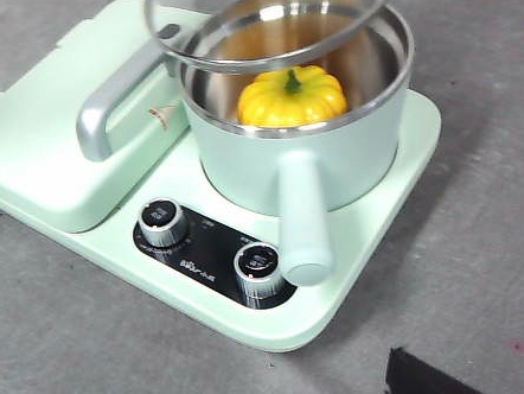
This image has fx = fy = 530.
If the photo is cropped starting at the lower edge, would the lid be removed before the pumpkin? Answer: no
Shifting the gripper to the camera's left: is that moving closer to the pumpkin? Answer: no
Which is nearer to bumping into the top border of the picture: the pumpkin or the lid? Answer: the lid
